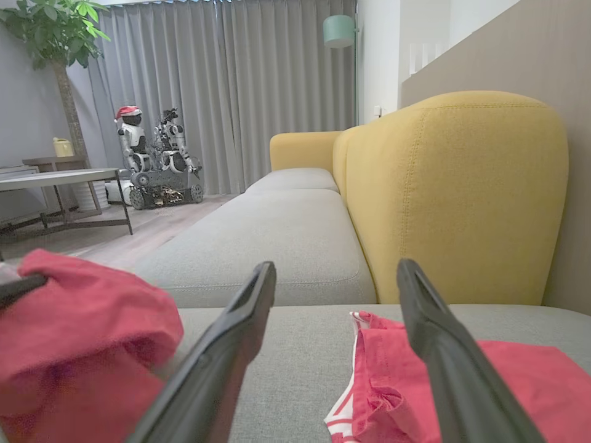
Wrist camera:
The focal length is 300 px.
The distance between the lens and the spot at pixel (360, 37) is 3017 millimetres.
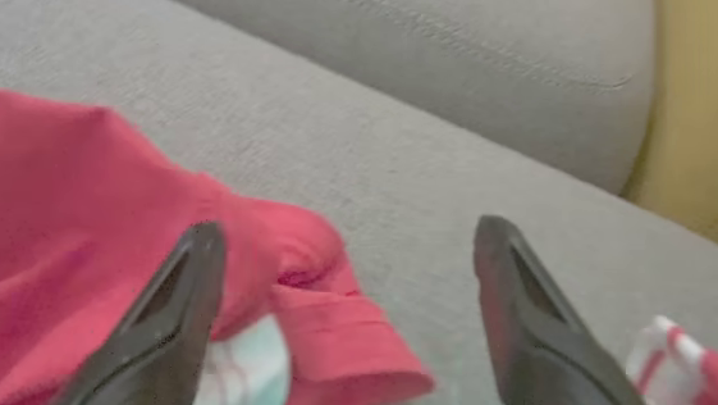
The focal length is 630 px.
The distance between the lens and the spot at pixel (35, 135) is 116 millimetres.
